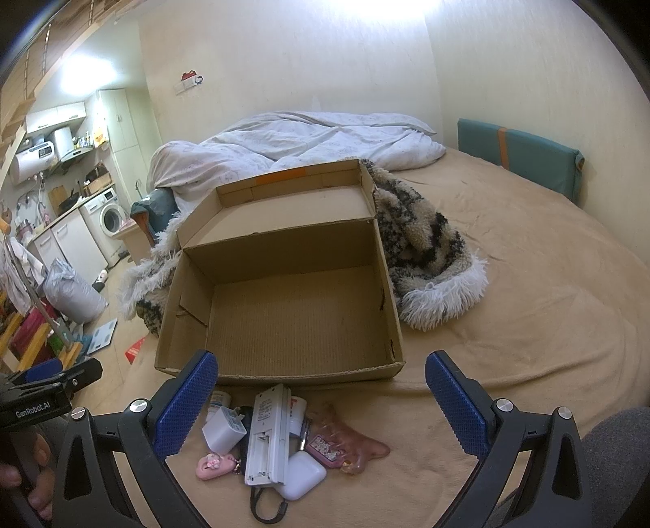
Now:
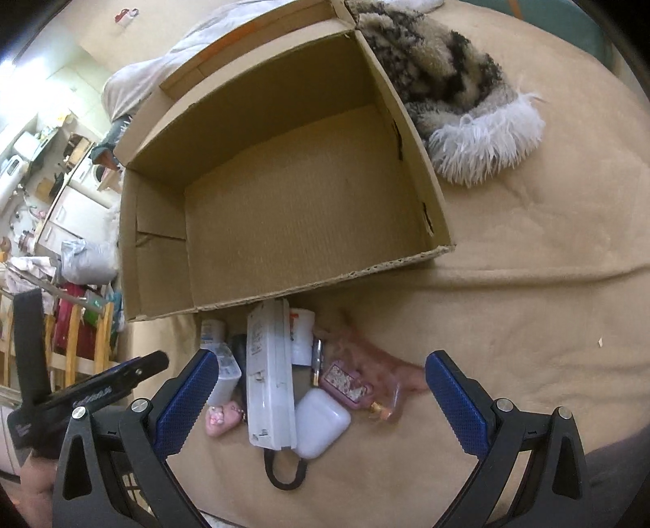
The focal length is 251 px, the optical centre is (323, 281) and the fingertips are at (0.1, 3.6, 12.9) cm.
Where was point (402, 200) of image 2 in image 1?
[377, 336]
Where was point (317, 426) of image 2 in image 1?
[301, 475]
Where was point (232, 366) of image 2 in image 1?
[240, 425]
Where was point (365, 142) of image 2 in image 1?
[360, 293]
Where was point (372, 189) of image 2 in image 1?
[359, 327]
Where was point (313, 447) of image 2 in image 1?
[295, 491]
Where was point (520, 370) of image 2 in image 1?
[449, 445]
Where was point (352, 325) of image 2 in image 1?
[333, 412]
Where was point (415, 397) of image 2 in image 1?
[375, 460]
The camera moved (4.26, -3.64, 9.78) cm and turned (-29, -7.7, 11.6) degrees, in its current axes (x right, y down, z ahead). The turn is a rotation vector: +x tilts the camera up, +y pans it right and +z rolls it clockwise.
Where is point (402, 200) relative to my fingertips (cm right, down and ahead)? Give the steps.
In image 1: (377, 336)
Lens distortion: too large to triangulate
Depth ≈ 20.4 cm
Right of the camera ≈ 6.9 cm
Down from the camera ≈ -7.2 cm
From the fingertips = (right, down, depth) - fingertips = (6.9, -7.2, 20.4) - (0.1, 3.6, 12.9) = (6.8, -10.8, 7.5) cm
Between the fingers? no
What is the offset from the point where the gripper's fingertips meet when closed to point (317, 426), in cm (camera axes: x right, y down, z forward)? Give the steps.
In image 1: (301, 475)
Lens distortion: too large to triangulate
Depth ≈ 16.5 cm
Right of the camera ≈ -0.4 cm
Down from the camera ≈ 10.8 cm
From the fingertips = (right, down, depth) - fingertips = (-0.4, 10.8, 16.5) - (0.1, 3.6, 12.9) = (-0.5, 7.2, 3.6) cm
Between the fingers? no
